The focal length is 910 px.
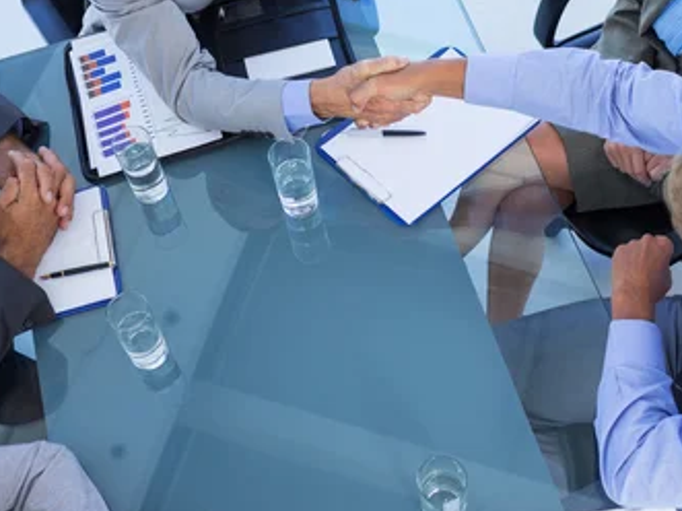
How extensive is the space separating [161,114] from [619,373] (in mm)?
1008

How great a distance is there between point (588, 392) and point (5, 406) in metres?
0.97

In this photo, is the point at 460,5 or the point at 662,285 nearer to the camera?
the point at 662,285

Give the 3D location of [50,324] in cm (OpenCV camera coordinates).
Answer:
(-50, 12, 160)

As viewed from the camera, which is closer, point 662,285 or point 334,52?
point 662,285

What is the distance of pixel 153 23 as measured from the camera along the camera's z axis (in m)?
1.76

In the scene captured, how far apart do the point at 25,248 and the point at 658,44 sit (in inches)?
54.2

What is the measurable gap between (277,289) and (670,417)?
67 centimetres

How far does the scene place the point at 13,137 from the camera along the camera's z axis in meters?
1.82

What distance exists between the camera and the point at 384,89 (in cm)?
167

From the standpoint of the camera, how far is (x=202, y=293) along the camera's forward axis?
161 cm

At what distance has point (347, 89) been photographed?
1683mm

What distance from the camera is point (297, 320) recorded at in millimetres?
1551

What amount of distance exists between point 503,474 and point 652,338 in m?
0.31

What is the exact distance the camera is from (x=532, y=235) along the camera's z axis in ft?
5.36

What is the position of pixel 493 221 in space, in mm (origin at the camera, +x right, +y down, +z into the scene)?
(276, -62, 1635)

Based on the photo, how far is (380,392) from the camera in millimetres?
1457

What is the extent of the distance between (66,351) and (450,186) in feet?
2.37

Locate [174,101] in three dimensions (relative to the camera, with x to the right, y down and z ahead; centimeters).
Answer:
(-32, -30, 176)

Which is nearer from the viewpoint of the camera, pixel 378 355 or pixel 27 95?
pixel 378 355

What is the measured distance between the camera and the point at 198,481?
142cm
